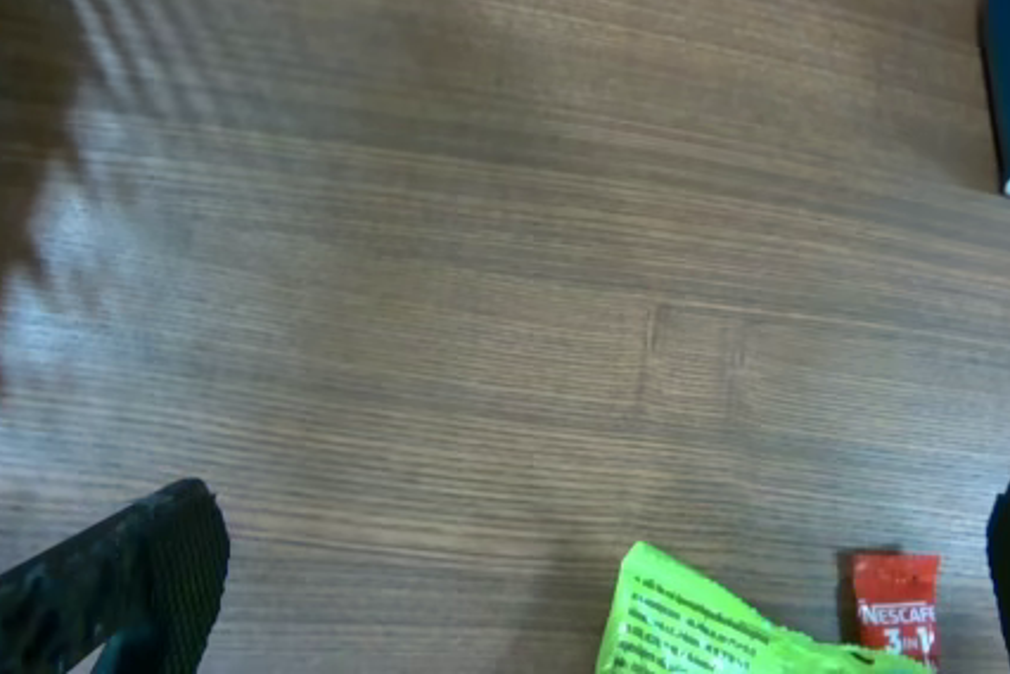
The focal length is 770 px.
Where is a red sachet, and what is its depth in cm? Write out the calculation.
Position in the image: (890, 577)
Edges: (859, 611), (935, 611)
Size in pixels = 935 - 859 = 76 px
Real size ~ 3.0 cm
Depth = focal length * real size / size in pixels = 770 * 3.0 / 76 = 30.4 cm
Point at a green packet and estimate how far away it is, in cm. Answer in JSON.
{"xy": [686, 627], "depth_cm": 24.6}
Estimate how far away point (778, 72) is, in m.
0.333
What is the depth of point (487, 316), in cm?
27.9
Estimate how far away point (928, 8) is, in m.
0.362
